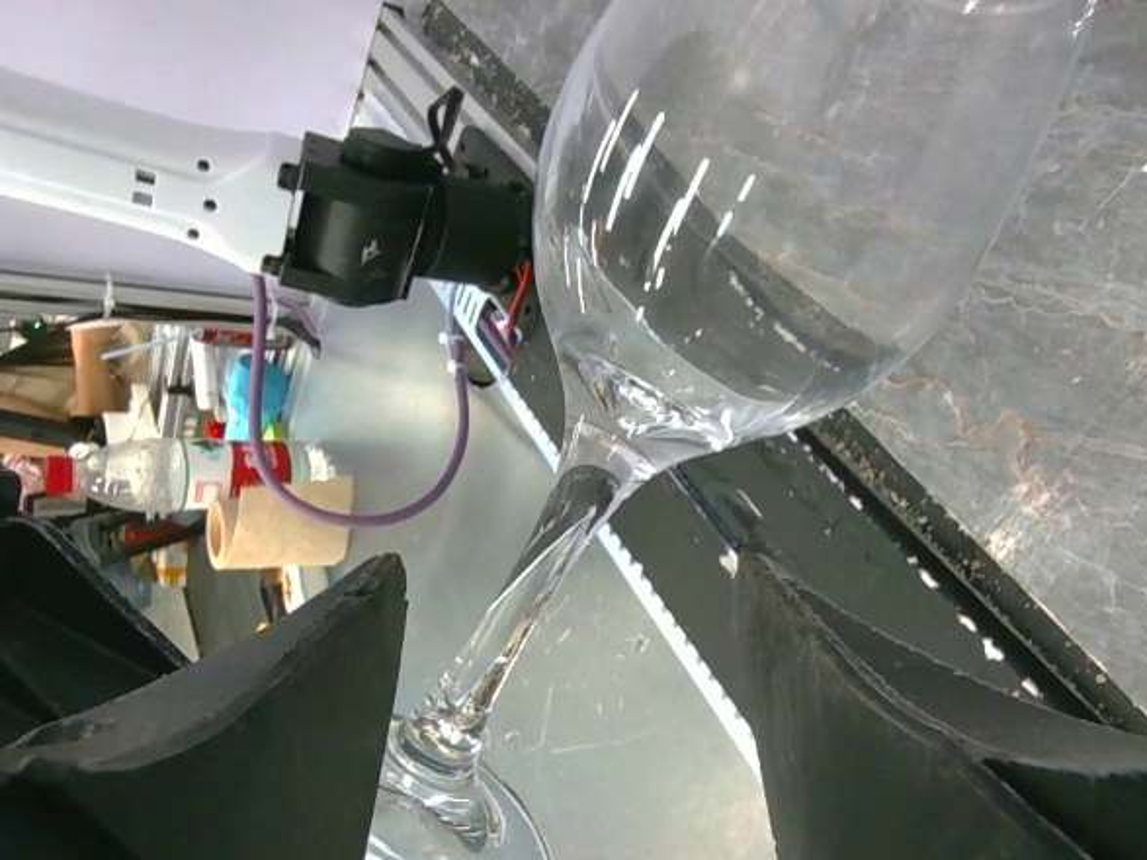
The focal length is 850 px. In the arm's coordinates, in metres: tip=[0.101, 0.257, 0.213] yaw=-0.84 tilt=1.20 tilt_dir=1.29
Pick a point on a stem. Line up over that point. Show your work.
Stem: at (604, 470)
Going straight down, the gripper lands at: (1081, 535)
Offset right in the picture ~ 0.005 m (measured in the arm's xy plane; from this camera angle, the point appears left of the landing spot)
Offset up in the picture ~ 0.017 m
Picture right, in the arm's axes = (cos(yaw), sin(yaw)) = (cos(-0.84), sin(-0.84)) = (0.667, -0.745)
Picture up, in the arm's axes = (-sin(yaw), cos(yaw)) = (0.745, 0.667)
Move = offset right * picture right + offset up * picture up = 0.005 * (0.667, -0.745) + 0.017 * (0.745, 0.667) = (0.016, 0.008) m
New position = tip + move = (0.101, 0.257) + (0.016, 0.008) = (0.117, 0.265) m
Distance to move = sqrt(0.016**2 + 0.008**2) = 0.018 m
Lined up to begin with (within 0.02 m)? 0.018 < 0.02, so yes
